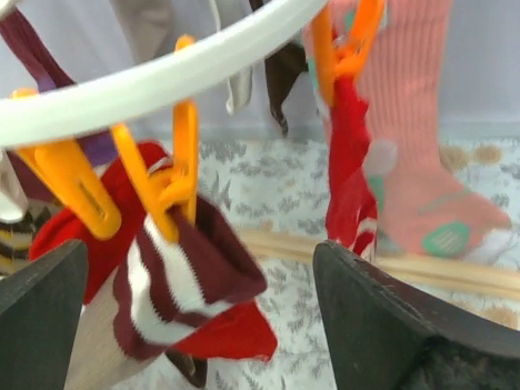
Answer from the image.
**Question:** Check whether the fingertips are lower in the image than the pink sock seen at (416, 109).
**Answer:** Yes.

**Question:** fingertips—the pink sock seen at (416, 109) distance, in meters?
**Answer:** Close to 0.239 meters.

